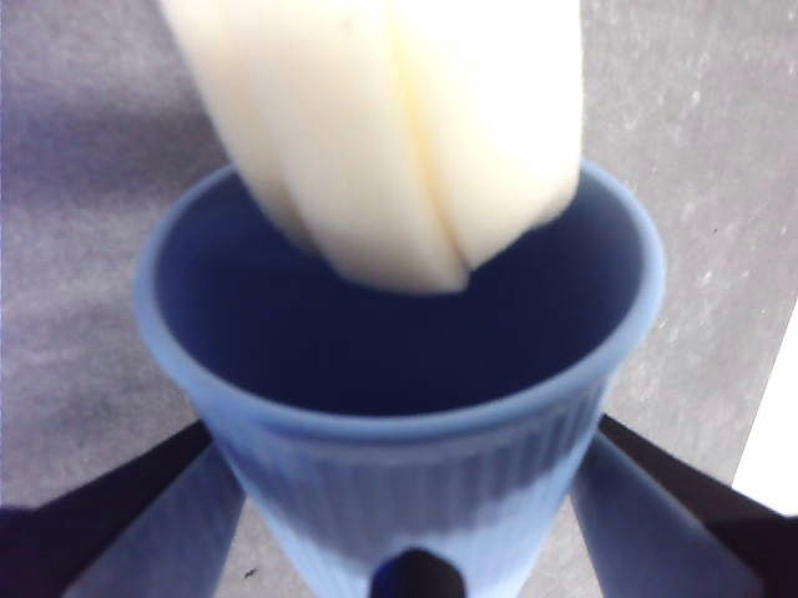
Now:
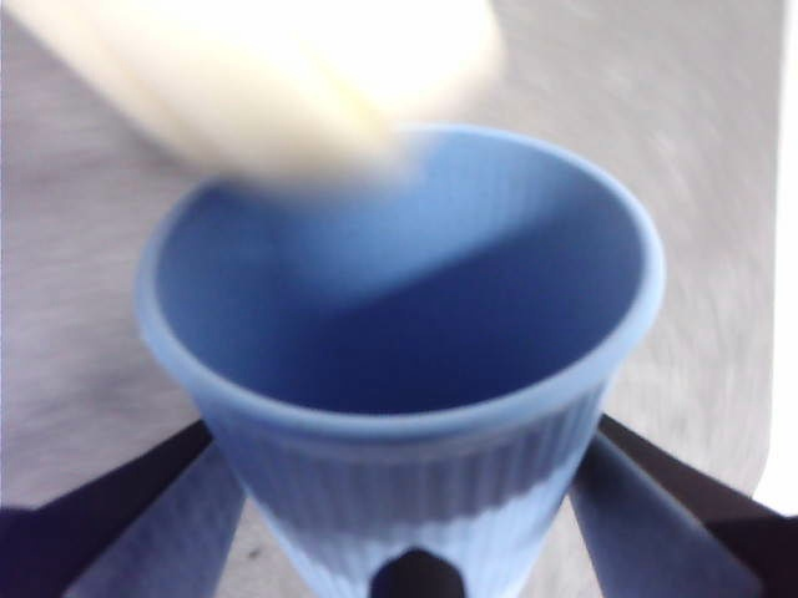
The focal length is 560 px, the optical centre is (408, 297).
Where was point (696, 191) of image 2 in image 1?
[716, 340]
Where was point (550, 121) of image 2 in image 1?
hidden
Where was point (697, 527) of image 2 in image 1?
on the gripper
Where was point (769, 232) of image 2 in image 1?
[758, 394]
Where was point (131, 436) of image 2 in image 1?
hidden
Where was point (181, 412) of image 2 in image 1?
hidden
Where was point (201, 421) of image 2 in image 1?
on the gripper
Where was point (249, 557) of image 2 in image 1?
on the gripper
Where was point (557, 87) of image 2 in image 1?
hidden
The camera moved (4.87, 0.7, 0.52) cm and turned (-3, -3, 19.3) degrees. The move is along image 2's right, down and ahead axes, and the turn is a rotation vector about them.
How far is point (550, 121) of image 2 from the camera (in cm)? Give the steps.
In image 1: hidden, so can't triangulate
Depth by eye ~ 32.1 cm
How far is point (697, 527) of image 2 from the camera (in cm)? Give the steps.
In image 1: it moves with the camera, so can't triangulate
Depth by eye ~ 5.8 cm
